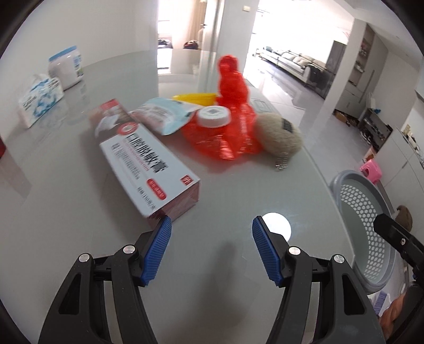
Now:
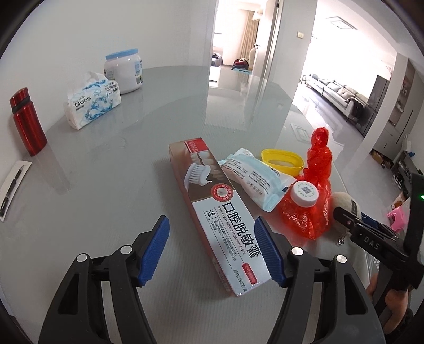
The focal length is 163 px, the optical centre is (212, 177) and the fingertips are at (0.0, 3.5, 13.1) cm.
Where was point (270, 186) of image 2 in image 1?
[171, 115]
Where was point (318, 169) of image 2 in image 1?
[229, 92]
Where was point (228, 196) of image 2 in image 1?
[132, 129]
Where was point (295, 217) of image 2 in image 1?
[205, 140]
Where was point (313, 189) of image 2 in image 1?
[222, 110]
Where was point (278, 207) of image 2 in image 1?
[186, 134]
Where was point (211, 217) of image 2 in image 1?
[116, 149]
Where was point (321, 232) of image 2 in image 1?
[243, 152]
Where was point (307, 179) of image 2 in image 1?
[218, 105]
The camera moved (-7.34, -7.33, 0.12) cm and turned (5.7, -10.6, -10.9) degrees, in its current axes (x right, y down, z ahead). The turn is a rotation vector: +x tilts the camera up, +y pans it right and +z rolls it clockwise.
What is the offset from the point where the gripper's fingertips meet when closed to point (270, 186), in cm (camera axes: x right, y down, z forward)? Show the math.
Same point in image 1: (171, 115)
Lens distortion: too large to triangulate
Depth ≈ 19.3 cm
Right of the camera ≈ 7.2 cm
Down from the camera ≈ 1.2 cm
Offset = (right, down, depth) - fingertips = (7.2, 1.2, 19.3) - (0.0, 3.5, 13.1) = (7.2, -2.3, 6.2) cm
Between the fingers? no
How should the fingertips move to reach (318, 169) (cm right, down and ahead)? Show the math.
Same point in image 1: (229, 92)
Lens distortion: too large to triangulate
Depth ≈ 19.8 cm
Right of the camera ≈ 15.2 cm
Down from the camera ≈ -1.2 cm
Offset = (right, down, depth) - fingertips = (15.2, -1.2, 19.8) - (0.0, 3.5, 13.1) = (15.2, -4.7, 6.7) cm
Between the fingers? no
